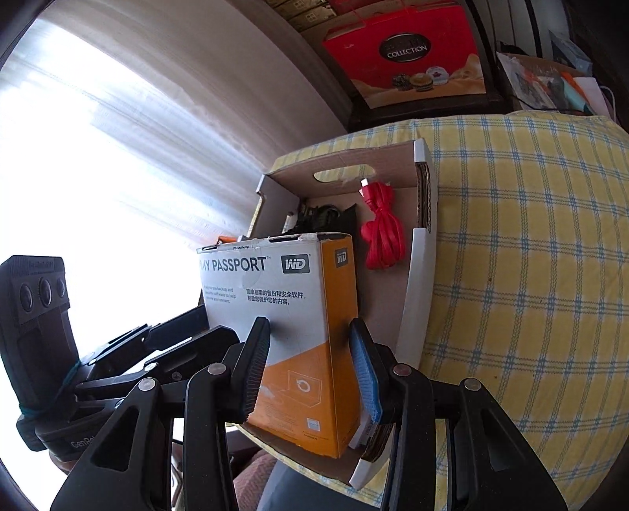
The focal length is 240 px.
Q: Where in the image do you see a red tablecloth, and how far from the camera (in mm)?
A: Can't see any red tablecloth.
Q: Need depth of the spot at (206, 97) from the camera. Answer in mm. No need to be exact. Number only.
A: 283
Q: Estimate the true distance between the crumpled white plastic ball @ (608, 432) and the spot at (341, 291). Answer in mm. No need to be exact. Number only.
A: No crumpled white plastic ball in view.
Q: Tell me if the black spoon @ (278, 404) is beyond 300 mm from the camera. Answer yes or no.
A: Can't see any black spoon.
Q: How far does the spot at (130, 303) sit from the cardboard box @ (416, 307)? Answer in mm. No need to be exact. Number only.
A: 525
